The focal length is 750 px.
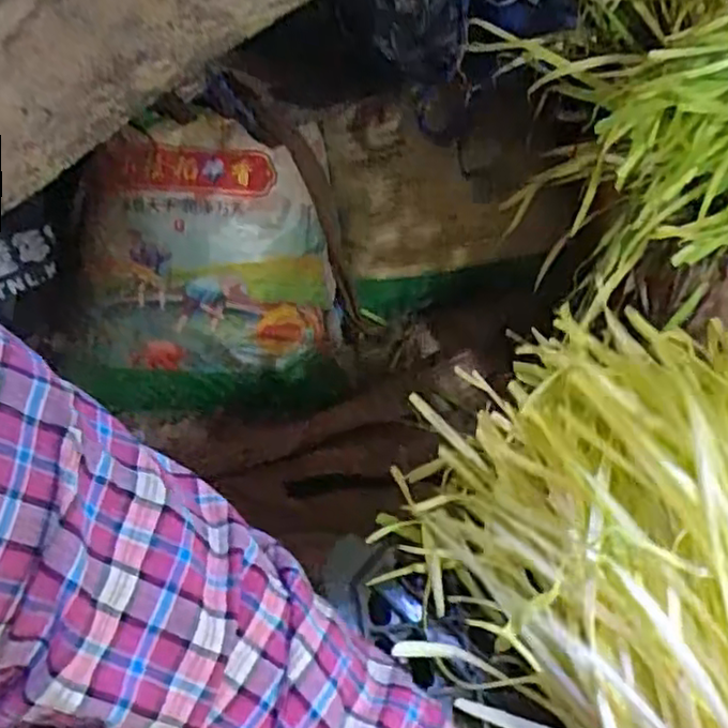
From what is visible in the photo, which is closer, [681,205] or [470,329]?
[681,205]

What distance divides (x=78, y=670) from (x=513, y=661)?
31.1 centimetres

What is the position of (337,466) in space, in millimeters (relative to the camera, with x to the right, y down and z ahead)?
(-32, 125, 918)

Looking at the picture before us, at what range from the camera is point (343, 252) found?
3.097 ft

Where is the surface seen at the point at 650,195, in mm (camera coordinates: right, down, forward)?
(239, -141, 627)

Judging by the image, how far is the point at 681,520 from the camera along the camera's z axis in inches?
16.51

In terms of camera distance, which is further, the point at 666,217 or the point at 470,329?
the point at 470,329

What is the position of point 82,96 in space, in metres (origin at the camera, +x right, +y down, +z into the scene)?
(-0.192, -0.183, 0.514)

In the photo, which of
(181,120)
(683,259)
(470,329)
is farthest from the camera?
(470,329)

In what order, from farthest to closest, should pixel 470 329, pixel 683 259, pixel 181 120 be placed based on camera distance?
pixel 470 329
pixel 181 120
pixel 683 259

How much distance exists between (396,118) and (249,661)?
2.281ft

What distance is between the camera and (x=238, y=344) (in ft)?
2.74

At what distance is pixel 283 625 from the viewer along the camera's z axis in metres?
0.27

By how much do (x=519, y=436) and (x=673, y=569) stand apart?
0.539 feet

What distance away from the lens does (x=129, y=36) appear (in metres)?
0.49

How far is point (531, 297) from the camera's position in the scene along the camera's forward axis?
98.5 cm

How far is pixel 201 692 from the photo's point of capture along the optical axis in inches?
9.78

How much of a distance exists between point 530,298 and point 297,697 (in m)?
0.79

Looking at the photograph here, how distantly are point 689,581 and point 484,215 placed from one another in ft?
1.84

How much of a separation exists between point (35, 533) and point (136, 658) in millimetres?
52

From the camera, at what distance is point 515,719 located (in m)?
0.43

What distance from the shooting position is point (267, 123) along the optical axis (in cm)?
85.8

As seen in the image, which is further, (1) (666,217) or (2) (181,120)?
(2) (181,120)
